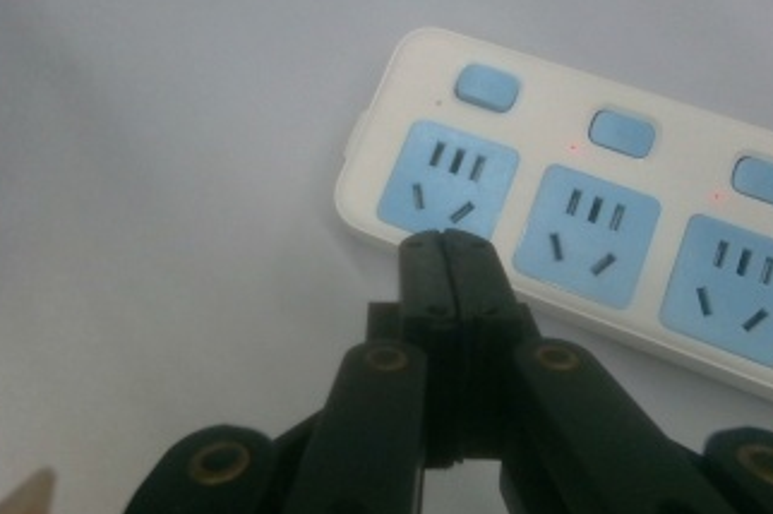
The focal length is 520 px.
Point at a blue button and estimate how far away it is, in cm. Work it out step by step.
Location: (486, 87)
Opposite edges: (460, 78), (515, 96)
Size in the image = sqrt((515 - 460)**2 + (96 - 78)**2) = 58 px
Physical size ~ 1.8 cm
Distance from the camera = focal length * physical size / size in the image = 520 * 1.8 / 58 = 16.1 cm
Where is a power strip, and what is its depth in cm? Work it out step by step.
Location: (702, 234)
Opposite edges: (608, 335), (681, 103)
Size in the image = sqrt((681 - 608)**2 + (335 - 103)**2) = 243 px
Physical size ~ 7.2 cm
Distance from the camera = focal length * physical size / size in the image = 520 * 7.2 / 243 = 15.4 cm
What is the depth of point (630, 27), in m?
0.191
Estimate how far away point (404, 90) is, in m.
0.164
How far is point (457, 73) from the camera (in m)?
0.163
